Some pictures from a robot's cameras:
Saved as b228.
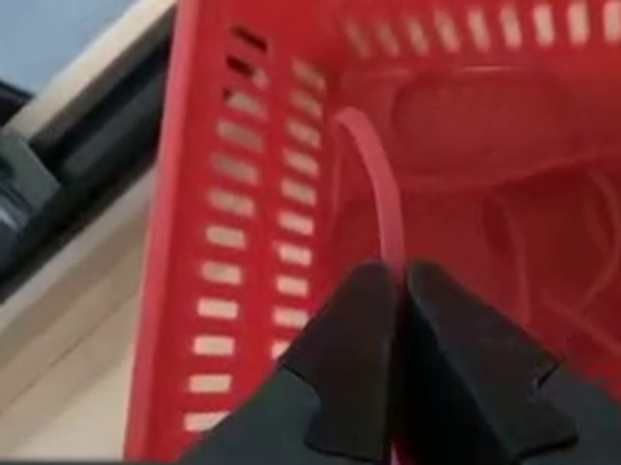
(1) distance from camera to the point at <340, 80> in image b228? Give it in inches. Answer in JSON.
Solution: {"result_in": 7.4}
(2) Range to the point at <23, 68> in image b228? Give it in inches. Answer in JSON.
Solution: {"result_in": 55.7}
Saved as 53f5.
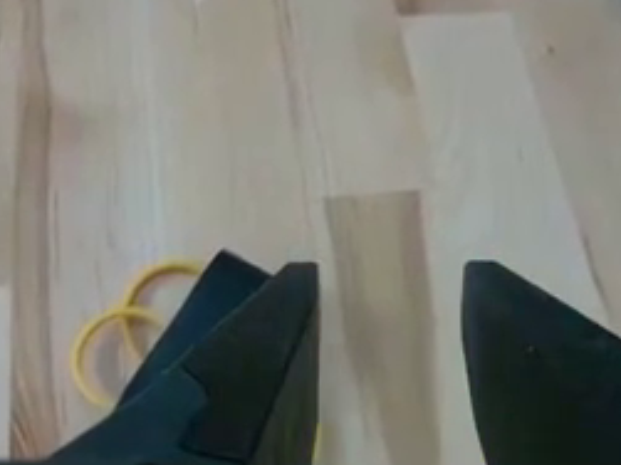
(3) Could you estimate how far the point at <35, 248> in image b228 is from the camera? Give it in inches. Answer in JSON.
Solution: {"result_in": 8.4}
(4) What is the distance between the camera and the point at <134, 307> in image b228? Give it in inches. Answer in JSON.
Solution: {"result_in": 8.3}
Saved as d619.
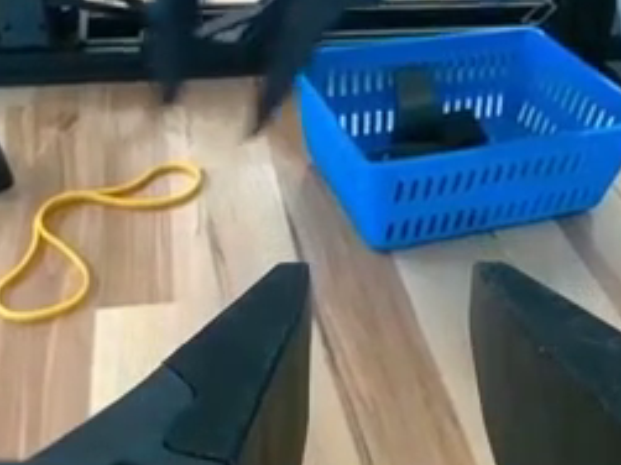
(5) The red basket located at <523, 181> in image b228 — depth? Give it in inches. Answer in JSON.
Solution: {"result_in": 6.9}
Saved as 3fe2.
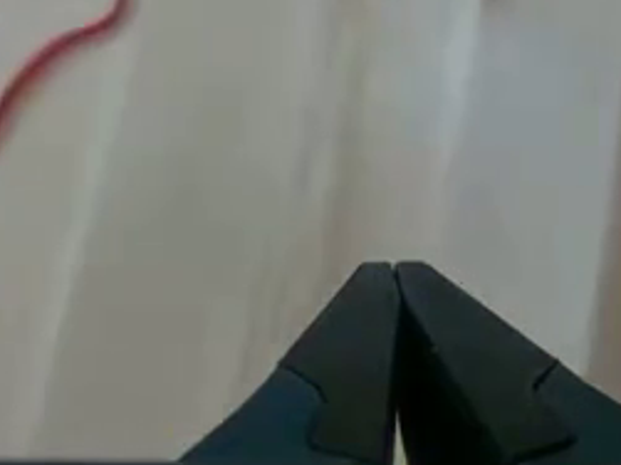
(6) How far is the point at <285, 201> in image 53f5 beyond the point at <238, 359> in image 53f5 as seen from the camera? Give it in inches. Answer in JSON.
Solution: {"result_in": 6.9}
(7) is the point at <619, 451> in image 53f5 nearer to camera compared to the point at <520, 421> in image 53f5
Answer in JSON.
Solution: {"result": true}
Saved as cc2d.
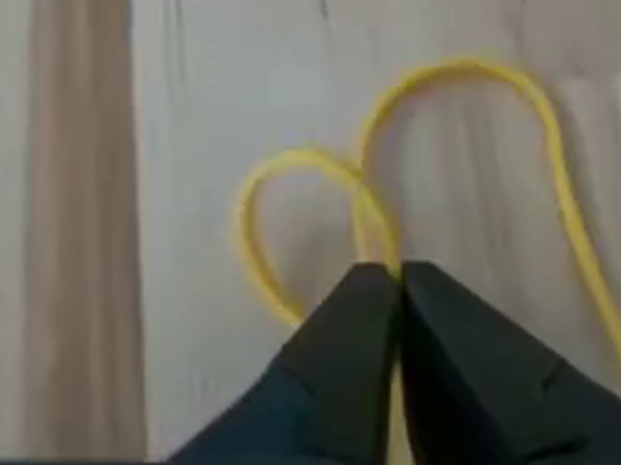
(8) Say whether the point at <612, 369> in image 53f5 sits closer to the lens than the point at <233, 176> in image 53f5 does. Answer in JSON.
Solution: {"result": true}
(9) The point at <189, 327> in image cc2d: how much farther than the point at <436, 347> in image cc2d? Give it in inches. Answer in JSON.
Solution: {"result_in": 1.6}
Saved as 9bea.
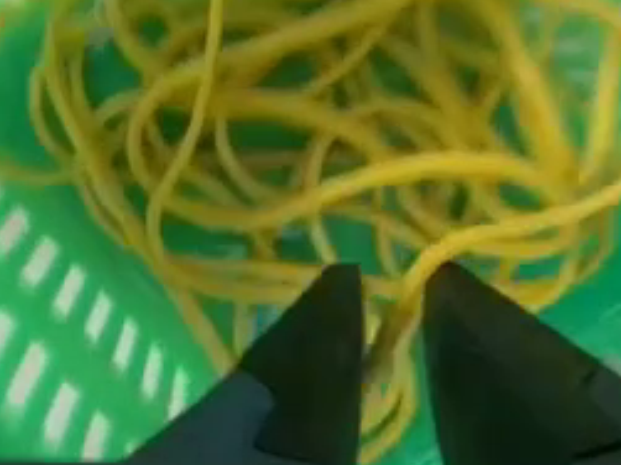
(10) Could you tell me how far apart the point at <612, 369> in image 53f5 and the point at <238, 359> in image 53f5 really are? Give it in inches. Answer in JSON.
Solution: {"result_in": 1.4}
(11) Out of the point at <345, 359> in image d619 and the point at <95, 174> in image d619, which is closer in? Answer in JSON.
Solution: {"result": "point at <345, 359> in image d619"}
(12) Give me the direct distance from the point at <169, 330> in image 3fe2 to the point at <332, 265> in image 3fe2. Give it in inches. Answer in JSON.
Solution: {"result_in": 1.8}
